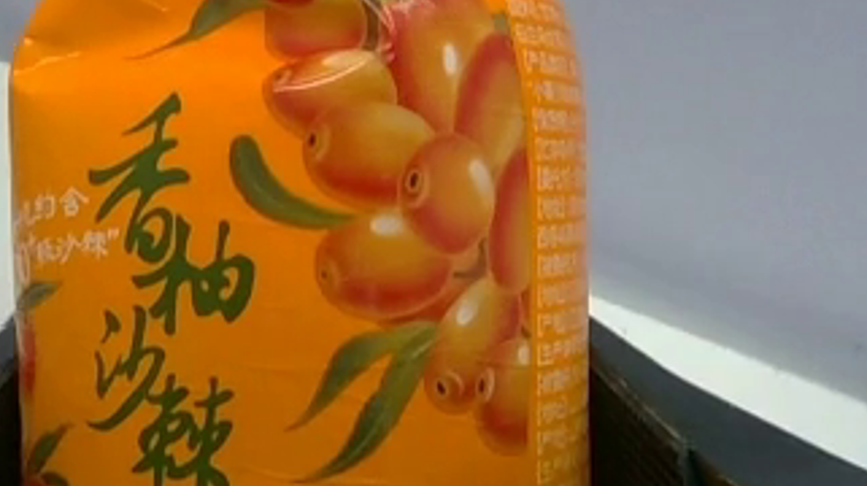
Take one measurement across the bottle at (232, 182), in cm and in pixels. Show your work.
Real size ≈ 5.5 cm
Endpoints: (11, 189), (584, 173)
Apparent size = √((584 − 11)² + (189 − 173)²) = 573 px
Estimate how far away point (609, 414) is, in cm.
10.0
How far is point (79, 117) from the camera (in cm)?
9.7
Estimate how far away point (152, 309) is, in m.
0.090
